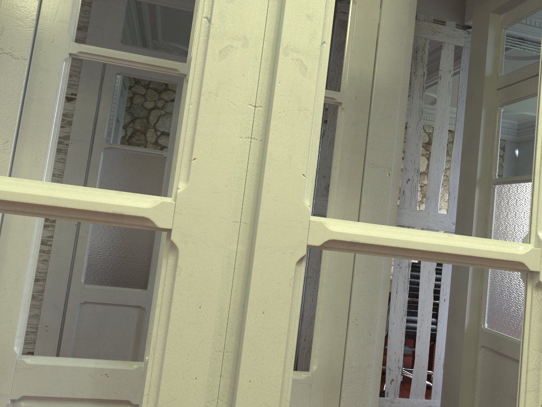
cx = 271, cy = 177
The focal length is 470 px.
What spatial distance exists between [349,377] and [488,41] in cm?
238

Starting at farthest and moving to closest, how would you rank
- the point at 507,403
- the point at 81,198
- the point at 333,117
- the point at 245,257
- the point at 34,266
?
1. the point at 333,117
2. the point at 507,403
3. the point at 34,266
4. the point at 245,257
5. the point at 81,198

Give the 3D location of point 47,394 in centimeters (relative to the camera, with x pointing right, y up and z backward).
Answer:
(-61, -59, -128)

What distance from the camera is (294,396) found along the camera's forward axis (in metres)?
1.42

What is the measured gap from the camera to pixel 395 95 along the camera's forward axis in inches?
61.2

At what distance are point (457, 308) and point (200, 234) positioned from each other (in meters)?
2.72

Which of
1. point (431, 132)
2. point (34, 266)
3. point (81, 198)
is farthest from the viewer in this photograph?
point (431, 132)

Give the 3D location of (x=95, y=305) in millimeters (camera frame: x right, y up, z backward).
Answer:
(-1031, -750, -2745)

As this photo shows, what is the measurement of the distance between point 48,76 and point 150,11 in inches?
69.4

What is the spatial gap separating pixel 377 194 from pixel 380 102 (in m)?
0.31

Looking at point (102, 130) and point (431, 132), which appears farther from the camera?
point (431, 132)

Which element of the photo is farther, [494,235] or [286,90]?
[494,235]

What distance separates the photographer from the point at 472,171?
2912 millimetres

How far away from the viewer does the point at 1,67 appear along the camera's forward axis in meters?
1.30

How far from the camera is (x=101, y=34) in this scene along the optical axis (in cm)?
285

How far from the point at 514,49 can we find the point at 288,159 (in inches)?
110

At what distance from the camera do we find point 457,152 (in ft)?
10.9

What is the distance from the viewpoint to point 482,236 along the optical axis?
9.33 ft

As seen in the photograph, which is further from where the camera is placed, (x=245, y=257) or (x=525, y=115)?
(x=525, y=115)

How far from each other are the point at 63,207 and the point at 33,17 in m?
1.04

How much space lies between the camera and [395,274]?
3164mm

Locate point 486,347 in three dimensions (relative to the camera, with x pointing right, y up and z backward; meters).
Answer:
(1.24, -0.98, -2.70)

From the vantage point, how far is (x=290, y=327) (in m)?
0.58
